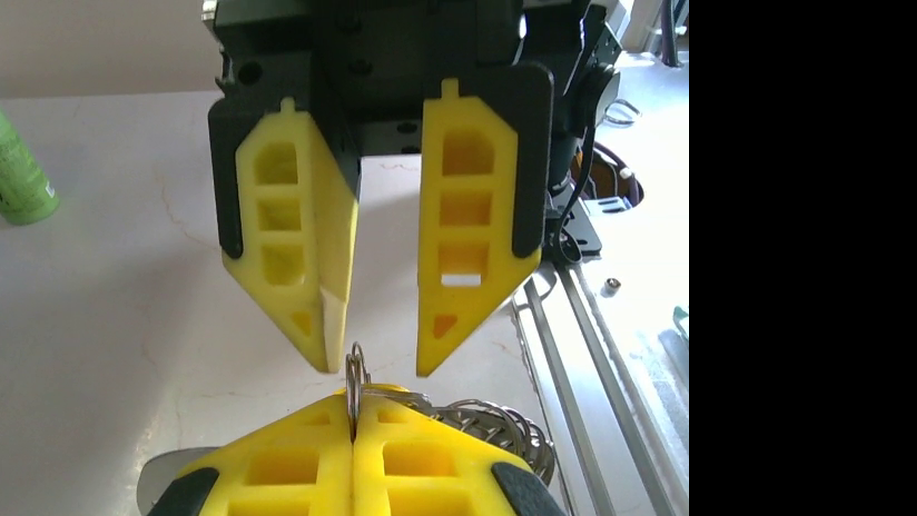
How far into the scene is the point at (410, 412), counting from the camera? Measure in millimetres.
82
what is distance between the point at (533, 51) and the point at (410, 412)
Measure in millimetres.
97
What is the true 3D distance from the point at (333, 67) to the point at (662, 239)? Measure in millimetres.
359
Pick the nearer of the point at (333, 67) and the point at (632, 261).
point at (333, 67)
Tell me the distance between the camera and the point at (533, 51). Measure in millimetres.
114
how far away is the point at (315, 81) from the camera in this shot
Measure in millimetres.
104
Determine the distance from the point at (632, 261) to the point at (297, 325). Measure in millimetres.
334
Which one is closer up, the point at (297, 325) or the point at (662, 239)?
point at (297, 325)
